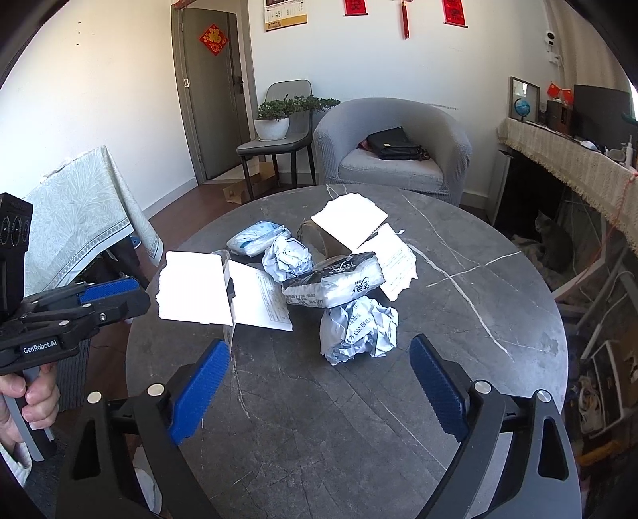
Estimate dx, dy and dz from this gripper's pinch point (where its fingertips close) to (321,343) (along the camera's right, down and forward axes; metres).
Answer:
(0.002, 0.017, 0.044)

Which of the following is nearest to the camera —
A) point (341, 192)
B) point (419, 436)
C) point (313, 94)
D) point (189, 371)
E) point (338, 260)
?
point (189, 371)

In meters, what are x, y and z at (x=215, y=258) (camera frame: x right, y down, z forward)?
(-0.087, -0.009, 0.195)

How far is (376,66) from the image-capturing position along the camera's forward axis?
110.3 centimetres

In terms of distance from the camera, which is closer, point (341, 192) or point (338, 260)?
point (338, 260)

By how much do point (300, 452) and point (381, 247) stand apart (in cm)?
17.9

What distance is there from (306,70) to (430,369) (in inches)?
70.94

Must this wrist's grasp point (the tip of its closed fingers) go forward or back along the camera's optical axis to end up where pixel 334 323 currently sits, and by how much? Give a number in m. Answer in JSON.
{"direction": "forward", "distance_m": 0.034}

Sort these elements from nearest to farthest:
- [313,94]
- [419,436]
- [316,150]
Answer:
[419,436], [316,150], [313,94]

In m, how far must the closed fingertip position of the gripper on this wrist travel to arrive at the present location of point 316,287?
0.034

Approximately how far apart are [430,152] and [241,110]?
230.9 cm

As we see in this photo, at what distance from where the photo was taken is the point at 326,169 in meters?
1.051

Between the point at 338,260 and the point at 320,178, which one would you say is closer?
the point at 338,260

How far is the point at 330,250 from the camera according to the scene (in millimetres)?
226

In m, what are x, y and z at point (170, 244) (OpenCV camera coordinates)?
(-0.930, -0.153, 1.337)

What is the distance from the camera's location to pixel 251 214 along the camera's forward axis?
363 millimetres

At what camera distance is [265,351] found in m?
0.181

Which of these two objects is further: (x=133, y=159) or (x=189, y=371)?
(x=133, y=159)

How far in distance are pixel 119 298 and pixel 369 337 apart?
16.9 cm

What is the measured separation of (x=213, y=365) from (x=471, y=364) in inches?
6.97

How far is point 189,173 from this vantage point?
2054 millimetres

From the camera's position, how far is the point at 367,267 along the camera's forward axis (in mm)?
162

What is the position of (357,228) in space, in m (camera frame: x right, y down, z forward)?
(0.035, -0.037, 0.216)

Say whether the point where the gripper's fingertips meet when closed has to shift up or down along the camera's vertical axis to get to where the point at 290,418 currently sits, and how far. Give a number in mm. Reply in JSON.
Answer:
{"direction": "down", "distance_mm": 62}

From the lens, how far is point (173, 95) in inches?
60.17

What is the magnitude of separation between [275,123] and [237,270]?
4.480 feet

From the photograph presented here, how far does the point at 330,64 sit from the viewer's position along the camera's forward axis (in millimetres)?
1177
